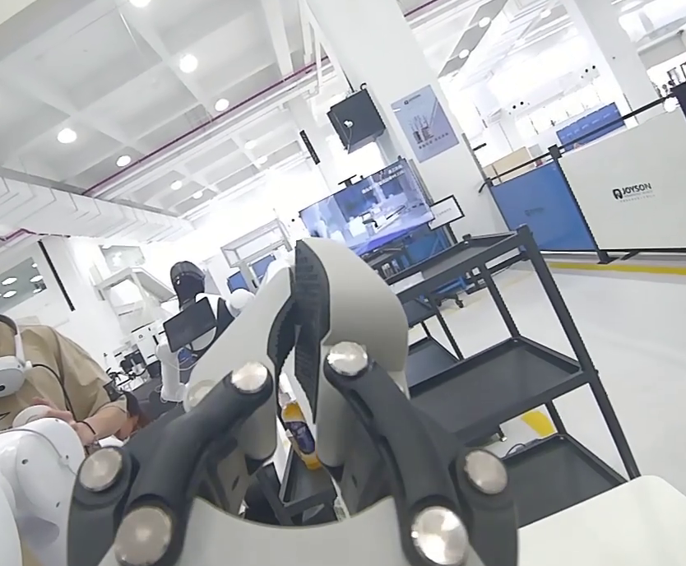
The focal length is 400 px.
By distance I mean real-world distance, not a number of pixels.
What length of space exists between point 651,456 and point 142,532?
76.83 inches

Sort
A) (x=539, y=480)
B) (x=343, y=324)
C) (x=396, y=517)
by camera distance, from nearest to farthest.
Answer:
(x=396, y=517), (x=343, y=324), (x=539, y=480)

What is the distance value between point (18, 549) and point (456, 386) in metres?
1.017

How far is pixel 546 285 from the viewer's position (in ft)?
2.991

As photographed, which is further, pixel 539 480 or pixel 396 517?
pixel 539 480

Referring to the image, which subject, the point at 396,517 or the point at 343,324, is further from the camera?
the point at 343,324

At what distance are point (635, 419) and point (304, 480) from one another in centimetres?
149.0

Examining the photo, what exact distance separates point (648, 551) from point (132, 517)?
0.852m

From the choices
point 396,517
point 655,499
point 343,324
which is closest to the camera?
point 396,517

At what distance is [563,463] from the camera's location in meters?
1.184

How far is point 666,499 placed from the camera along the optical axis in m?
0.698

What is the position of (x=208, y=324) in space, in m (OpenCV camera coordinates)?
(-0.543, 0.188, 1.564)

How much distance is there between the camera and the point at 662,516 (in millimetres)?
677

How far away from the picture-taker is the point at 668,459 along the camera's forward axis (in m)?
1.475

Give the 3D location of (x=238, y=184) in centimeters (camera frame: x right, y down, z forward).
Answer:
(-165.4, -143.4, 600.5)

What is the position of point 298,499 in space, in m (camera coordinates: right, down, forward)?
(-0.107, 0.502, 0.934)

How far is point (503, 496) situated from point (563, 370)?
3.434ft

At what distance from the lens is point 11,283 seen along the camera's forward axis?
5091 millimetres

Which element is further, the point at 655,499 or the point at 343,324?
the point at 655,499

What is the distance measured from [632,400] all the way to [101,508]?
2265 mm

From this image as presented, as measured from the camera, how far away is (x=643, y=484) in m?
0.747

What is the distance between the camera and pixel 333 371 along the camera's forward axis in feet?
0.297

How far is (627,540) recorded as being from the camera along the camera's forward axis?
0.671 m
